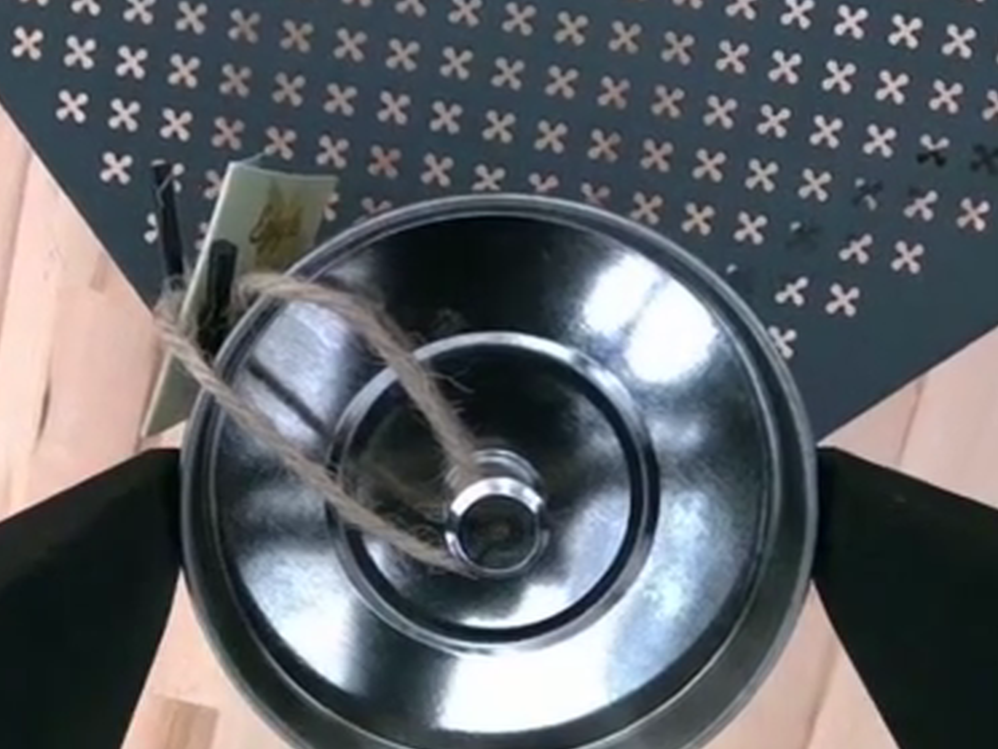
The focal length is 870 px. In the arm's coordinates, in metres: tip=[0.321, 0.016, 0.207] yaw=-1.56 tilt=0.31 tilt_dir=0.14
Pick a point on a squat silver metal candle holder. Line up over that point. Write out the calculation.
Squat silver metal candle holder: at (492, 497)
Going straight down, the gripper lands at: (500, 495)
Offset right in the image ≈ -0.002 m
Offset up in the image ≈ 0.003 m
Image right, in the arm's axes = (cos(yaw), sin(yaw)) = (cos(-1.56), sin(-1.56)) = (0.011, -1.000)
Image up, in the arm's axes = (-sin(yaw), cos(yaw)) = (1.000, 0.011)
Move = offset right × image right + offset up × image up = -0.002 × (0.011, -1.000) + 0.003 × (1.000, 0.011) = (0.003, 0.002) m
Target = tip + move = (0.321, 0.016) + (0.003, 0.002) = (0.324, 0.018) m
Distance to move = √(0.003² + 0.002²) = 0.004 m
Already lined up (within 0.02 m)? 0.004 < 0.02, so yes
